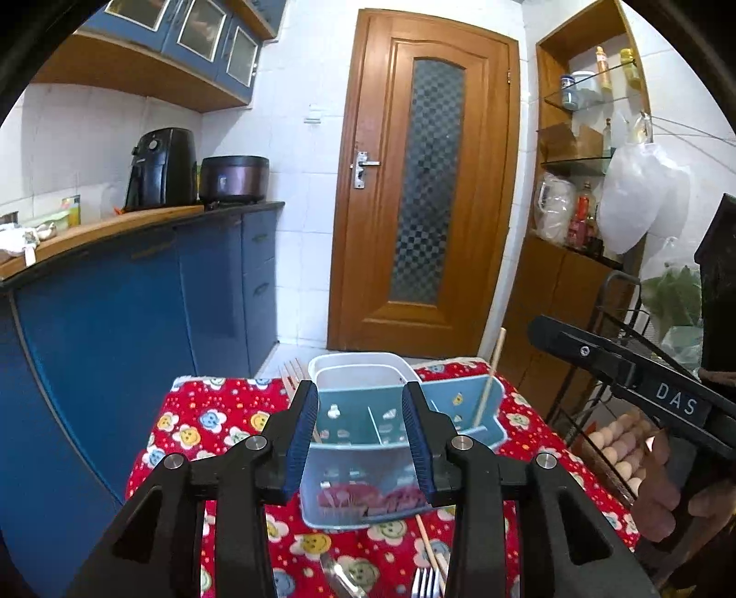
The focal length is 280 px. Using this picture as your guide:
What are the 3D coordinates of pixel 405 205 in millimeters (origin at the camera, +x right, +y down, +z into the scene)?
(204, -520, 1265)

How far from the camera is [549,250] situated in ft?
3.13

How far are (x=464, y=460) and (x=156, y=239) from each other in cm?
68.5

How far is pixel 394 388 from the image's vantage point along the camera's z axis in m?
0.24

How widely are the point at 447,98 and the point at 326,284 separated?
3.773 ft

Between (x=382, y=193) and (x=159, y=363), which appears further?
(x=382, y=193)

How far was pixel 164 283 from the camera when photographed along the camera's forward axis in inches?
22.12

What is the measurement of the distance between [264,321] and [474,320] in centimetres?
109.9

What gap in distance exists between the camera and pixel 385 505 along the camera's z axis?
21.3 centimetres

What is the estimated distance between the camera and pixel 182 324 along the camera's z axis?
2.176 ft

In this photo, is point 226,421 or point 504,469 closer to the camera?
point 504,469

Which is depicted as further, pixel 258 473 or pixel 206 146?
pixel 206 146

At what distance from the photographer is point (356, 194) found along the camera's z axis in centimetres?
124.3

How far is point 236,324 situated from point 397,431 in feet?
3.05

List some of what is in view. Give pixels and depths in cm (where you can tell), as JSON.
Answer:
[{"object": "metal fork", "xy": [425, 584]}, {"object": "wooden fork", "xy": [290, 373]}, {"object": "table", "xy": [203, 423], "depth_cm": 32.3}, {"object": "spoon", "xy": [339, 575]}, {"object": "chopstick", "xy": [491, 372], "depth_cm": 25.5}, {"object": "utensil caddy", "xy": [364, 460], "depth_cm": 17.8}]

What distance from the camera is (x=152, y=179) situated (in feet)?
2.07

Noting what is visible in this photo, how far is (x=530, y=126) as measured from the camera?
102.2 cm

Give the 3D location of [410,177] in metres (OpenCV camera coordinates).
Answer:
(0.225, -0.644, 1.210)
